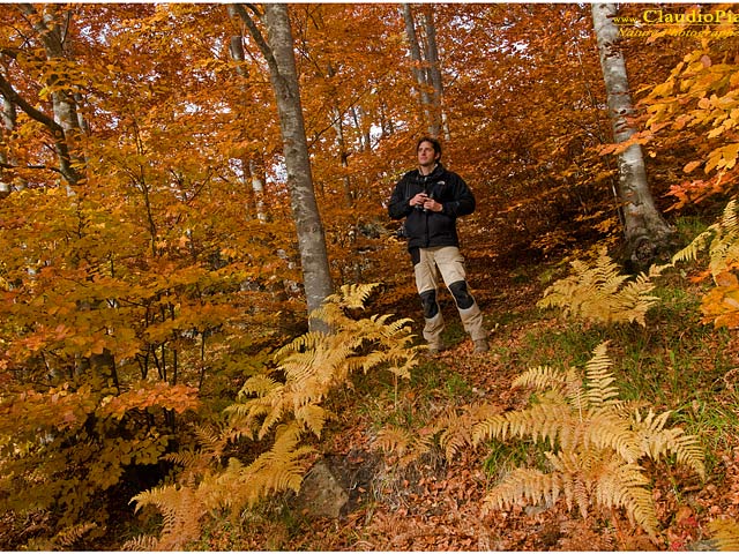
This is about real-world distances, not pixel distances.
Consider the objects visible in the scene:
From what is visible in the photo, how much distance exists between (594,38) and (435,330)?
5487mm

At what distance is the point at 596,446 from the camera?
277 centimetres

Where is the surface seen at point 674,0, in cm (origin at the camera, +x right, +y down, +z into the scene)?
(254, -231, 361)

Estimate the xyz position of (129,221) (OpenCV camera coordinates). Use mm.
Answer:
(-2889, -677, 4917)

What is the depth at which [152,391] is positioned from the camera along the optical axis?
383cm

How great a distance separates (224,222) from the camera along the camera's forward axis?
504cm

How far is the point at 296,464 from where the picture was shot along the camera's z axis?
394cm

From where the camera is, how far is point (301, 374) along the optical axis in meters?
4.28

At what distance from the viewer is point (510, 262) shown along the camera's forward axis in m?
8.92

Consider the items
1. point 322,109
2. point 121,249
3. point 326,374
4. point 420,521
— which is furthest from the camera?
point 322,109

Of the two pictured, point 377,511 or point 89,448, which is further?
point 89,448

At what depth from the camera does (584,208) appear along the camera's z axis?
7.28m

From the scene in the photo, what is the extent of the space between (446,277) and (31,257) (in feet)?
15.0

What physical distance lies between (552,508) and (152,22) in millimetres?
8256

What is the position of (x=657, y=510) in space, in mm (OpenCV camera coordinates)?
(1686, 1371, 2537)

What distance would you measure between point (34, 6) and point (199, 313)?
5866mm

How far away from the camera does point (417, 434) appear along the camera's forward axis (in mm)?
3725

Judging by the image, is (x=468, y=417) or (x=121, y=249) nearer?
(x=468, y=417)

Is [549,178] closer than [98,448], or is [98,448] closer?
[98,448]

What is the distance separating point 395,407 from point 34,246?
13.6ft

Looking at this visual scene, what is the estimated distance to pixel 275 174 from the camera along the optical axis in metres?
9.28

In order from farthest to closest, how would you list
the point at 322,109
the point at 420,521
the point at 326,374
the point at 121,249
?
the point at 322,109 → the point at 121,249 → the point at 326,374 → the point at 420,521

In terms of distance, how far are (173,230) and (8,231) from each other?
5.17ft
